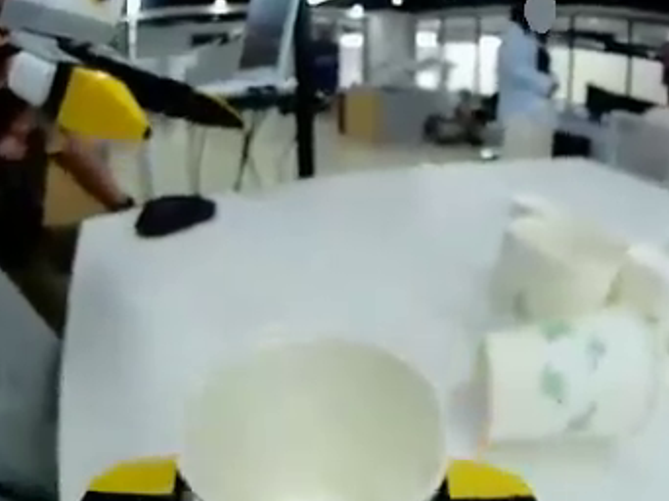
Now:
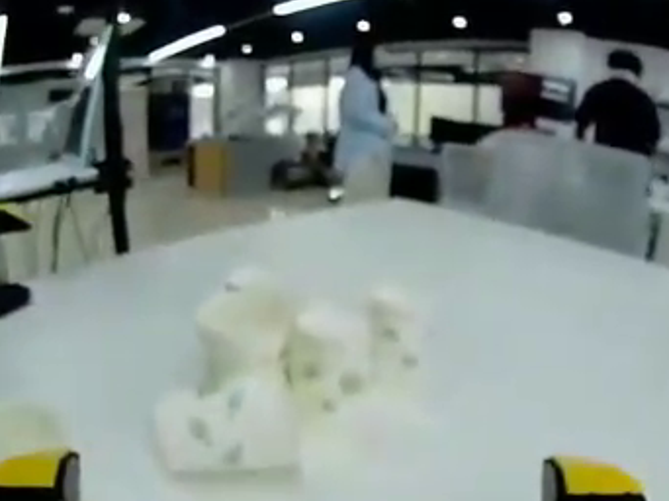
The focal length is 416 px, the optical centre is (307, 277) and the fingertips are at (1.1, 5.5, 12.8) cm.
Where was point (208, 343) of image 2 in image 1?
[527, 273]
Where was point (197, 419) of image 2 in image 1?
[552, 368]
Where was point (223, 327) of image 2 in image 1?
[557, 253]
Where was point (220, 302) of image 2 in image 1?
[526, 225]
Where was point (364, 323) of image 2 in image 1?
out of view
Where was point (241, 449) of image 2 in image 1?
[594, 409]
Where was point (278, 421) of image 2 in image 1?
[643, 375]
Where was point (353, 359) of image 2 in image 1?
out of view
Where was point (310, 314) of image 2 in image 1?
[637, 250]
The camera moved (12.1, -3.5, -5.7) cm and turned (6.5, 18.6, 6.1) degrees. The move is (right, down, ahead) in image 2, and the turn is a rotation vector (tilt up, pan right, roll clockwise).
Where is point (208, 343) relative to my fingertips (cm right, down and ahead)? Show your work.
Match in image 1: (527, 273)
Lens distortion: too large to triangulate
Depth ≈ 28.6 cm
Right of the camera ≈ -7.0 cm
Down from the camera ≈ 4.7 cm
Offset = (right, down, depth) − fingertips = (-7.0, 4.7, 28.6) − (1.1, 5.5, 12.8) = (-8.1, -0.8, 15.8) cm
Between the fingers? no
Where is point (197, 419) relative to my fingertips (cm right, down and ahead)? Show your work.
Match in image 1: (552, 368)
Lens distortion: too large to triangulate
Depth ≈ 23.2 cm
Right of the camera ≈ -6.5 cm
Down from the camera ≈ 8.5 cm
Offset = (right, down, depth) − fingertips = (-6.5, 8.5, 23.2) − (1.1, 5.5, 12.8) = (-7.6, 3.0, 10.4) cm
Between the fingers? no
